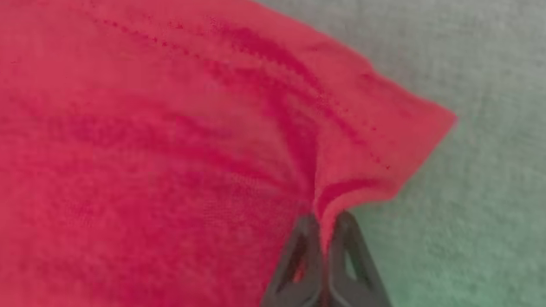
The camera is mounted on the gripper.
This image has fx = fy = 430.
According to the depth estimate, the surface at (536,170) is 14 cm from the camera.
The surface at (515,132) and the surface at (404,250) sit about 6 cm from each other.
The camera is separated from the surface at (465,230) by 14 cm.
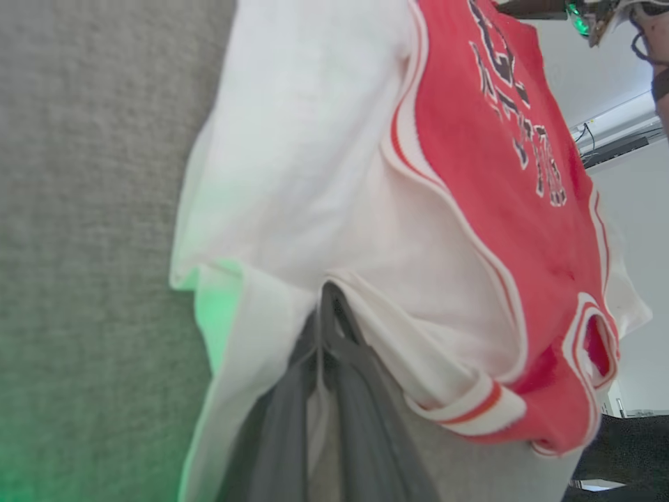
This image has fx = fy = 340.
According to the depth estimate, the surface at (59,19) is 6 cm from the camera.
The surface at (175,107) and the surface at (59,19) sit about 3 cm from each other.
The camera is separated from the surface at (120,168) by 7 cm.
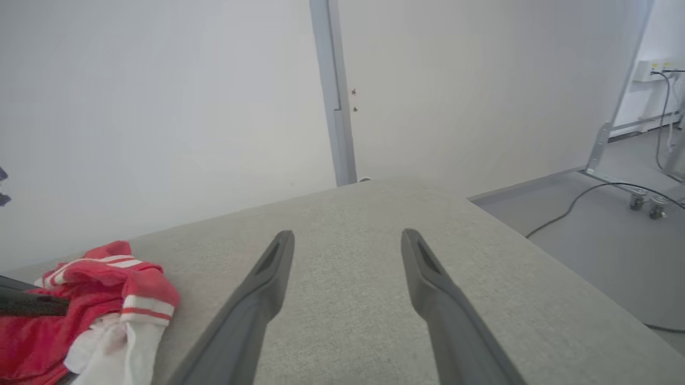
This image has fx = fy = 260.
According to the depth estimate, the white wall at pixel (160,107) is 43 cm from the camera.
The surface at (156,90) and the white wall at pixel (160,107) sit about 3 cm from each other.
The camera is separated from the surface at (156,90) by 42 cm.
